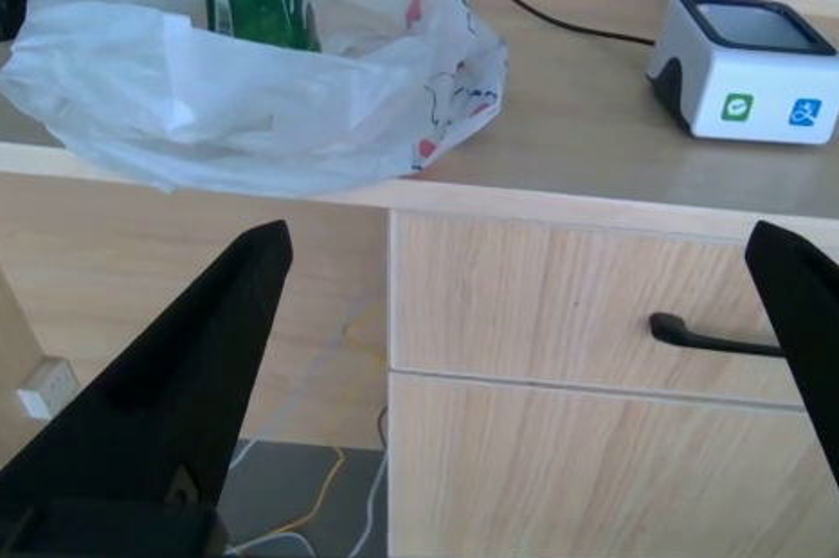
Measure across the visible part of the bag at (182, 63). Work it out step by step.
Physical size: about 21.4 cm
Opposite edges: (8, 63), (506, 63)
Size in pixels = 506 - 8 = 498 px
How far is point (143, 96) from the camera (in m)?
0.198
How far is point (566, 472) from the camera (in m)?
0.479
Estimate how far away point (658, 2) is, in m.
0.605
